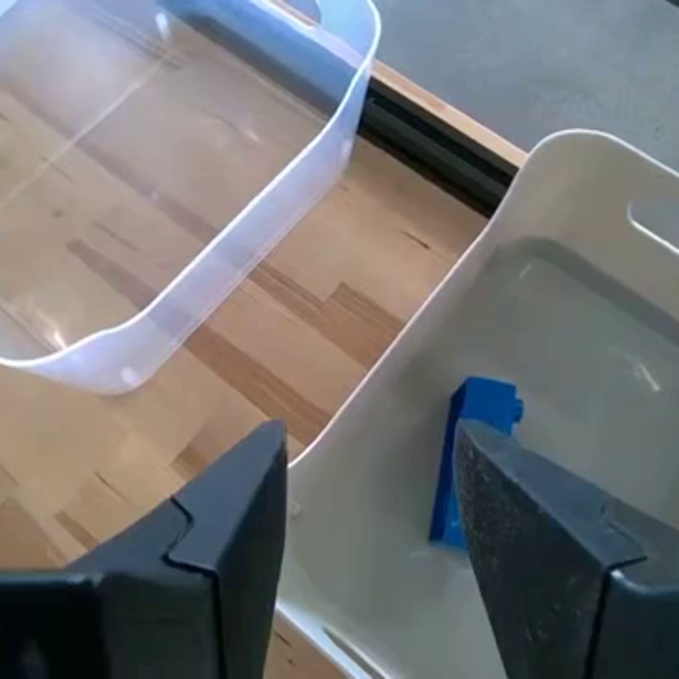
Question: How far forward along the gripper's pointing direction does the blue block sit relative to the gripper's fingertips (centimeters)?
Answer: 11.7 cm

Question: If I wanted my jaws lined up with the blue block, how far would I slide sideways (centimeters)?
Answer: right: 5.3 cm

